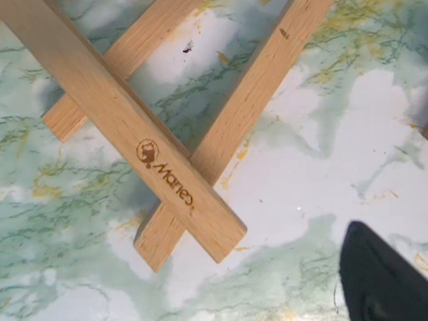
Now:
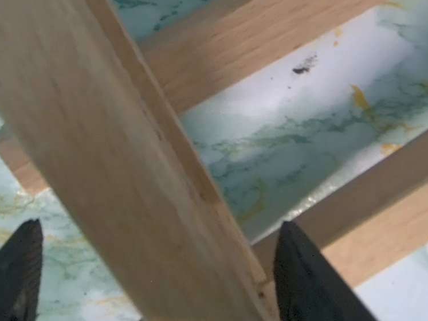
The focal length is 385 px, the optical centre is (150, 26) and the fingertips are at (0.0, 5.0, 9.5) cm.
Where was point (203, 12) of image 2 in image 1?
[126, 31]
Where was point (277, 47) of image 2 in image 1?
[158, 34]
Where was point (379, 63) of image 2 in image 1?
[225, 36]
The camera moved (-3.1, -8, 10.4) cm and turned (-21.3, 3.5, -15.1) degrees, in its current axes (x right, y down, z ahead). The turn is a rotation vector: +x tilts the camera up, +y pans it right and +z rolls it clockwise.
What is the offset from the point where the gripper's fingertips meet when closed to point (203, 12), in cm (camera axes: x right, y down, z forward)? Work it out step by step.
Match in image 1: (126, 31)
Lens distortion: small
Corrected for the turn = (126, 31) rotated by (21.3, -3.5, 15.1) degrees = (119, -128)
Shift in y = -128 - 12 = -140 px
Pixels from centre = -128 - 26 = -154 px
Depth = (focal length * move down - pixels from centre * move ahead) / shift = (385 * (-8) - (-154) * 10.4) / (-140) = (-3080 - (-1601.6)) / (-140) = -1478.4 / (-140) = 10.6 cm
Right of the camera = (x - centre x) * depth / focal length = (203 - 150) * 10.6 / 385 = 1.5 cm
Down from the camera = (y - centre y) * depth / focal length = (12 - 26) * 10.6 / 385 = -0.4 cm
Offset = (right, down, depth) - fingertips = (1.5, -0.4, 10.6) - (0.0, 5.0, 9.5) = (1.5, -5.4, 1.1) cm
Is that point where the fingertips would close? no
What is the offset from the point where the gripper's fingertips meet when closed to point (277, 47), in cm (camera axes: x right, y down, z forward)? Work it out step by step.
Match in image 1: (158, 34)
Lens distortion: small
Corrected for the turn = (158, 34) rotated by (21.3, -3.5, 15.1) degrees = (152, -115)
Shift in y = -115 - 47 = -162 px
Pixels from centre = -115 - 26 = -141 px
Depth = (focal length * move down - pixels from centre * move ahead) / shift = (385 * (-8) - (-141) * 10.4) / (-162) = (-3080 - (-1466.4)) / (-162) = -1613.6 / (-162) = 10.0 cm
Right of the camera = (x - centre x) * depth / focal length = (277 - 150) * 10.0 / 385 = 3.3 cm
Down from the camera = (y - centre y) * depth / focal length = (47 - 26) * 10.0 / 385 = 0.5 cm
Offset = (right, down, depth) - fingertips = (3.3, 0.5, 10.0) - (0.0, 5.0, 9.5) = (3.3, -4.5, 0.5) cm
Is that point where the fingertips would close? no
